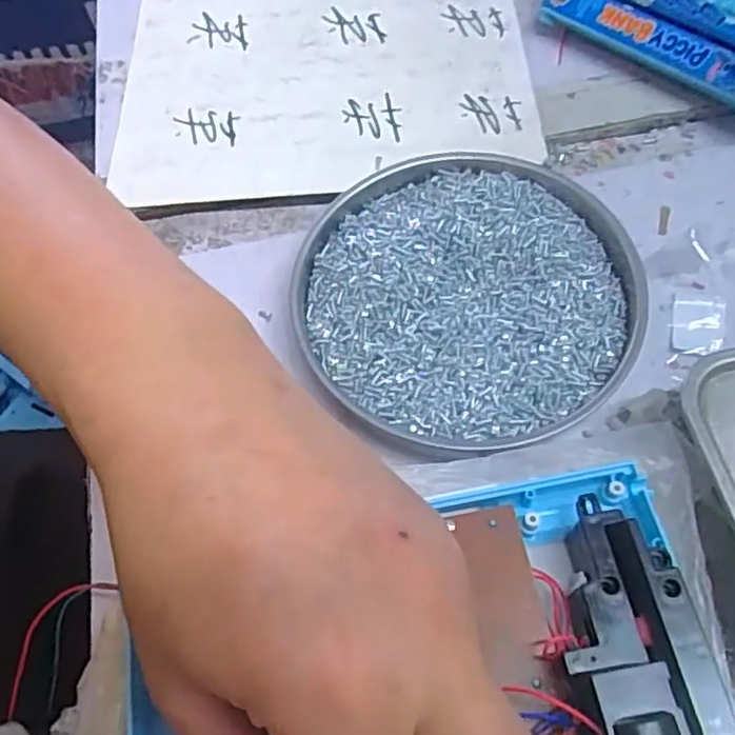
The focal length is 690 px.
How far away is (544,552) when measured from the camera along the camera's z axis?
22.1cm

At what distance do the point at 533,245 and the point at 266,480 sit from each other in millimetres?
179

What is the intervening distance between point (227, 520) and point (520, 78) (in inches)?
11.49

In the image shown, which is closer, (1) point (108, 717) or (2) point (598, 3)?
(1) point (108, 717)

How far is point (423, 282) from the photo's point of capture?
0.939 ft

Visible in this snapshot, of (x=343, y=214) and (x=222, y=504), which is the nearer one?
(x=222, y=504)

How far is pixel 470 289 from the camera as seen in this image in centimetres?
28.6

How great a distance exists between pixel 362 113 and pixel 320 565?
268 mm

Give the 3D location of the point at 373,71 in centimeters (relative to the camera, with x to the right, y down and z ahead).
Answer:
(0.3, -15.7, 36.5)

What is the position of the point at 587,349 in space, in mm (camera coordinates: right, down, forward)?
(84, -7, 264)

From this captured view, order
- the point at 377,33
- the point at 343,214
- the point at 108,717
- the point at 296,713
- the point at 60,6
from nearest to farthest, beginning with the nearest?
1. the point at 296,713
2. the point at 108,717
3. the point at 343,214
4. the point at 377,33
5. the point at 60,6

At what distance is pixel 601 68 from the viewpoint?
35.2 centimetres

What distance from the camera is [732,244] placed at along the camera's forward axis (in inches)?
12.02

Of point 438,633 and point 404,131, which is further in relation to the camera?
point 404,131

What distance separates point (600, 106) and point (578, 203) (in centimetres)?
7.7

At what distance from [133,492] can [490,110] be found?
0.27m

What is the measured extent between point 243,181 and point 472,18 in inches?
6.45

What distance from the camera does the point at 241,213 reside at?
33.3 centimetres

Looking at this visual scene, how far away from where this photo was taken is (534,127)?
0.34 m

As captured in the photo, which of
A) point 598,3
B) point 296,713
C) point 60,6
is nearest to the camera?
point 296,713

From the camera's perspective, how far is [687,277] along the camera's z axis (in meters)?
0.30

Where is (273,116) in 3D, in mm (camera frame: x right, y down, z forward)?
(-48, -127, 350)

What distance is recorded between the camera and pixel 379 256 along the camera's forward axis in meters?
0.29
